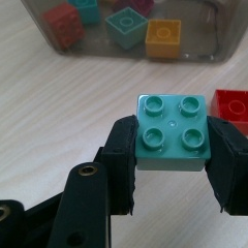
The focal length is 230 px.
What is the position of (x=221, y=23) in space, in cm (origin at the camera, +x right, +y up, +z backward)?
(8.1, 8.4, -17.7)

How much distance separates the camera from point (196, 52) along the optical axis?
20.8 centimetres

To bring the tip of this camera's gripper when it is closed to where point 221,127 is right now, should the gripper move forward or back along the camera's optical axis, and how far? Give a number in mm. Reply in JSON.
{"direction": "back", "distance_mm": 24}

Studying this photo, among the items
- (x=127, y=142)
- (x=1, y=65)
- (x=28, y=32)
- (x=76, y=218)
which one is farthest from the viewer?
(x=28, y=32)

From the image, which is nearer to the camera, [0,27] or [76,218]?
[76,218]

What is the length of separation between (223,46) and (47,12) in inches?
6.24

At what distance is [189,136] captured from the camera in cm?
9.4

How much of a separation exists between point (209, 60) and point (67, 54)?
5.75 inches

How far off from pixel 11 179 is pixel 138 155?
130 millimetres

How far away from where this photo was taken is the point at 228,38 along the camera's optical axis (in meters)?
0.19

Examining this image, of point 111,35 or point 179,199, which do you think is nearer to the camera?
point 179,199

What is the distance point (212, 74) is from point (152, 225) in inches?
5.91

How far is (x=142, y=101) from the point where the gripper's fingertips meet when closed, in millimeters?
24

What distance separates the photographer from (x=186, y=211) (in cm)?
15.3

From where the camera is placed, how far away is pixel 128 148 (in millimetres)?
78

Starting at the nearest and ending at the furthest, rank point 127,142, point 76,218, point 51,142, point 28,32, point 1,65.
point 76,218 → point 127,142 → point 51,142 → point 1,65 → point 28,32

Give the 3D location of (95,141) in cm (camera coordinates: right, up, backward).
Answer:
(-2.3, -1.4, -19.0)

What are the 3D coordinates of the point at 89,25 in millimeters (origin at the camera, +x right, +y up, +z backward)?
(-30, 88, -204)

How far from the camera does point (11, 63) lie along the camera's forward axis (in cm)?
25.0

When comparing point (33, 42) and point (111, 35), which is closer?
point (111, 35)

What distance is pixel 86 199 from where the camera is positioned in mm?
59

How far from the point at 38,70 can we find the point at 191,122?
190 millimetres

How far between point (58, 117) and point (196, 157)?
0.15 metres

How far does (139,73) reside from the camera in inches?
8.82

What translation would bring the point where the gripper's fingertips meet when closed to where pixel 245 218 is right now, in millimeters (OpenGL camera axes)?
(60, -58, -33)

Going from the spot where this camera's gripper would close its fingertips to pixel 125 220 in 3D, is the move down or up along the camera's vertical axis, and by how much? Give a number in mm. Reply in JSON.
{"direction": "down", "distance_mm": 59}

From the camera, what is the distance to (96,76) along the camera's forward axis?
227 millimetres
